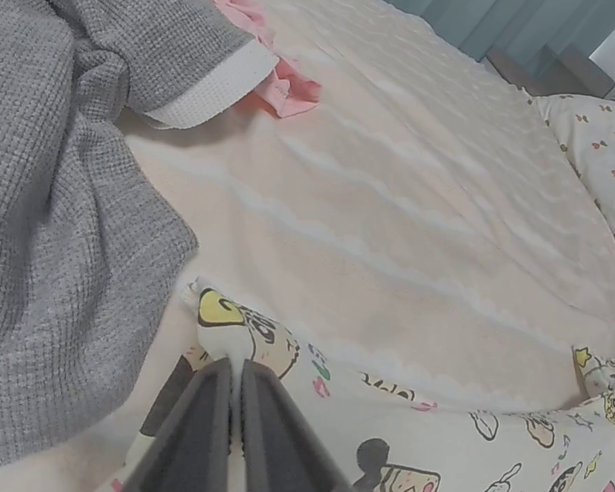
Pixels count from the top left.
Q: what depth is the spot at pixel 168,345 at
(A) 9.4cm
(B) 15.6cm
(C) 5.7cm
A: (B) 15.6cm
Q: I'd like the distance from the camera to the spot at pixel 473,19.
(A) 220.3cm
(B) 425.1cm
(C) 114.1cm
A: (C) 114.1cm
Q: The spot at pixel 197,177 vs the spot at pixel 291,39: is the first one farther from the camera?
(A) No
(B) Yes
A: (A) No
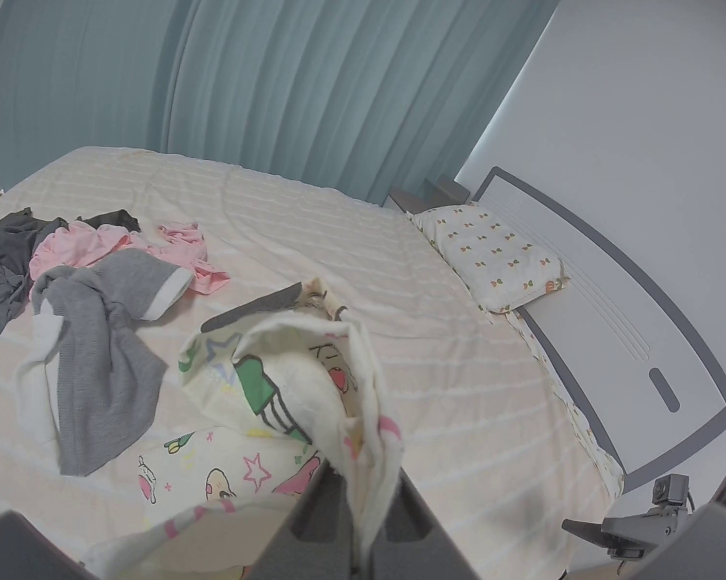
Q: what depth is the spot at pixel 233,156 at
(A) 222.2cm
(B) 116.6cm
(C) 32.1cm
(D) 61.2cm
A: (B) 116.6cm
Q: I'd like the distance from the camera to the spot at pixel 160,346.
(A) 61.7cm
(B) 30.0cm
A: (B) 30.0cm
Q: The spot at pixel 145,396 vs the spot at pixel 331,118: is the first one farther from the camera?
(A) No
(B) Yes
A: (A) No
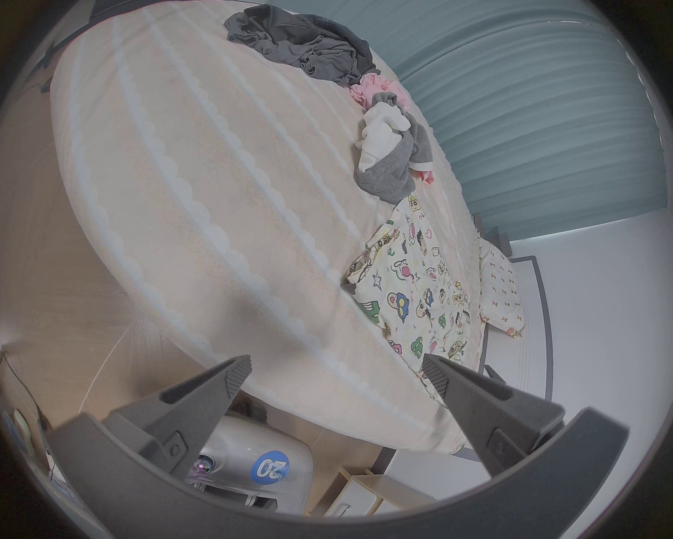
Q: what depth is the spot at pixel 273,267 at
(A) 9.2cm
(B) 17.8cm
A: (B) 17.8cm
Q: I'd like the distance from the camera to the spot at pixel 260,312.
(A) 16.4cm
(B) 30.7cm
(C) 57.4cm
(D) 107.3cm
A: (A) 16.4cm
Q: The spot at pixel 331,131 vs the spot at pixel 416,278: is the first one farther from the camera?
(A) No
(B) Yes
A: (A) No
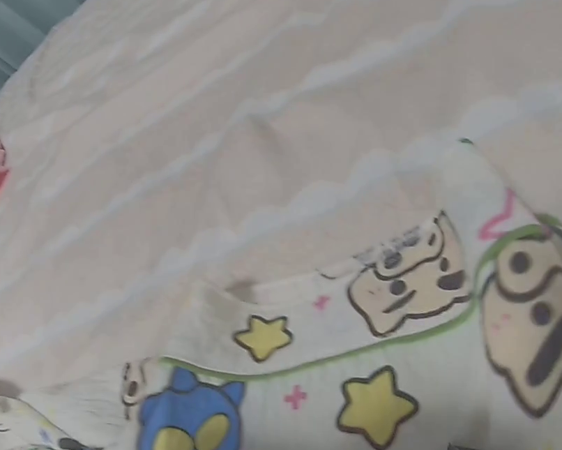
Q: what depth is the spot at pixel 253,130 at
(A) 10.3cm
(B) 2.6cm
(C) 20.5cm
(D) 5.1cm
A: (C) 20.5cm
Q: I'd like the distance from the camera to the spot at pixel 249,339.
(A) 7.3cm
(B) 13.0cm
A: (B) 13.0cm
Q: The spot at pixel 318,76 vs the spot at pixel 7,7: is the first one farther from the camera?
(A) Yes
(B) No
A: (B) No
